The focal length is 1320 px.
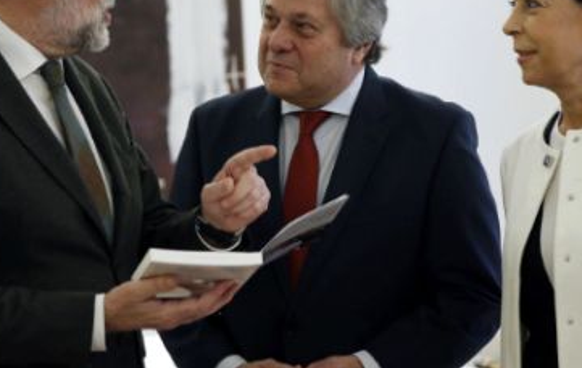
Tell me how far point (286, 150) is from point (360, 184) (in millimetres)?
190

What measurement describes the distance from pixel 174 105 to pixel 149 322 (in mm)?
2757

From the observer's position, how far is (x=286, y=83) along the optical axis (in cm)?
251

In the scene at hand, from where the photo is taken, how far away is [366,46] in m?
2.59

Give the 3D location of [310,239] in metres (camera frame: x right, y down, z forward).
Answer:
(0.03, 0.10, 2.30)

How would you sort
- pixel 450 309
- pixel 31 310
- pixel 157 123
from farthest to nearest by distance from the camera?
pixel 157 123
pixel 450 309
pixel 31 310

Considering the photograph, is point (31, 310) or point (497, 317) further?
point (497, 317)

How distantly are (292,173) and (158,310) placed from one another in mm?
599

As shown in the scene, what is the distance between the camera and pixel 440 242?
2.45 metres

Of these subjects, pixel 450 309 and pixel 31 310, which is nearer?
pixel 31 310

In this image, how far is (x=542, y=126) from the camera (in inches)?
101

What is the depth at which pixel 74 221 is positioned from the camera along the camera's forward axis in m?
2.10

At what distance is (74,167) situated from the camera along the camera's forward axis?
2133 millimetres

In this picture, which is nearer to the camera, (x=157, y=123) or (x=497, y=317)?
(x=497, y=317)

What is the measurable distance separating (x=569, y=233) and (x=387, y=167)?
365 millimetres

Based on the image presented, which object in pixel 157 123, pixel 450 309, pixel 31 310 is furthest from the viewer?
pixel 157 123

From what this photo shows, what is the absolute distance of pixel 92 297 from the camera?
203 cm

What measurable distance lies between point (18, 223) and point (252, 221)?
528 mm

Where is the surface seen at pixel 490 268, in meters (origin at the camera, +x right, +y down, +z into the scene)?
(0.38, 0.16, 2.48)

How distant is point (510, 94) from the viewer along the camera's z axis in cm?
572

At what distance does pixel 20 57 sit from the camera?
2.16 meters

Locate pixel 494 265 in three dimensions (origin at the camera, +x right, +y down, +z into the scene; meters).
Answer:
(0.39, 0.16, 2.50)

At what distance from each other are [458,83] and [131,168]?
3.36 m
